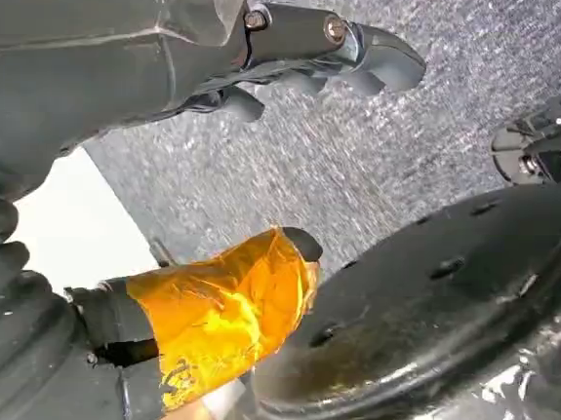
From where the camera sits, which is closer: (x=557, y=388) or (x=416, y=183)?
(x=557, y=388)

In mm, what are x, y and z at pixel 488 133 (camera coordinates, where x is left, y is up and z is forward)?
(-339, 124, 656)

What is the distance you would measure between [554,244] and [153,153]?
1233 mm

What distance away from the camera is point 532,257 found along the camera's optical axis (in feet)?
0.27

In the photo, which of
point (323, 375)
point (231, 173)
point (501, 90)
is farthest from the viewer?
point (231, 173)

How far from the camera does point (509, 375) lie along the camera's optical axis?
0.07 metres

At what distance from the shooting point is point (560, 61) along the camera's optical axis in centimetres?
55.6

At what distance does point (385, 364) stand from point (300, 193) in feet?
2.91

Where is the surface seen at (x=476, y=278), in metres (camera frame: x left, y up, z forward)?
(-0.041, -0.014, 0.085)

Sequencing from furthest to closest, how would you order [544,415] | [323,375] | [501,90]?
[501,90], [323,375], [544,415]

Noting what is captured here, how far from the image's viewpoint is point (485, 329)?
73 mm

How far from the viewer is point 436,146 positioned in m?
0.72

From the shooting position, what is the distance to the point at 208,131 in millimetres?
1057

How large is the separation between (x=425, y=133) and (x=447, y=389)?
71.3 centimetres

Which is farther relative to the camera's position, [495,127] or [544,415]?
[495,127]

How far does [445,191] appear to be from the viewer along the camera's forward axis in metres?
0.75

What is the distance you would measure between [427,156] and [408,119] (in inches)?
2.97

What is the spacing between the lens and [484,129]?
2.158 feet

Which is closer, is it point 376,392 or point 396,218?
point 376,392

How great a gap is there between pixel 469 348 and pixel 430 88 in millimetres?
691

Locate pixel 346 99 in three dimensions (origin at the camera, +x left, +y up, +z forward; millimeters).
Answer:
(-128, 210, 794)

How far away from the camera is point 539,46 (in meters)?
0.56

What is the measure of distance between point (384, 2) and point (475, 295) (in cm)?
70.9
